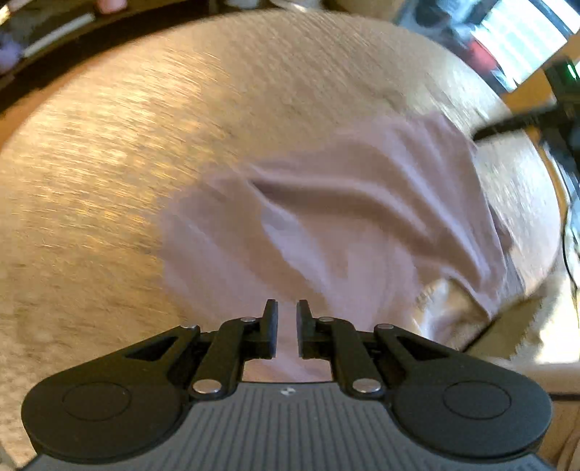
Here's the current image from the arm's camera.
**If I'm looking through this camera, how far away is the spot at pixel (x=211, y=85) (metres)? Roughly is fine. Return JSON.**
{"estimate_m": 0.25}

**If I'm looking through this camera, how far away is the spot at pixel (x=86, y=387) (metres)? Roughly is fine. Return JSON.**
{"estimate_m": 0.05}

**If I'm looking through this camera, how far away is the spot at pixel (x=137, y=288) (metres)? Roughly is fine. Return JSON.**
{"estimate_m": 0.18}

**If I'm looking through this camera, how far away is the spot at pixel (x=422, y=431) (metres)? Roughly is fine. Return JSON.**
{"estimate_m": 0.04}

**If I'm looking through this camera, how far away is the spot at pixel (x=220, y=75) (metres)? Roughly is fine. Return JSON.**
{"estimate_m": 0.26}

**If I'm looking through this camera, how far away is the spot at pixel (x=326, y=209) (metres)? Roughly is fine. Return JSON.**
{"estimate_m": 0.23}

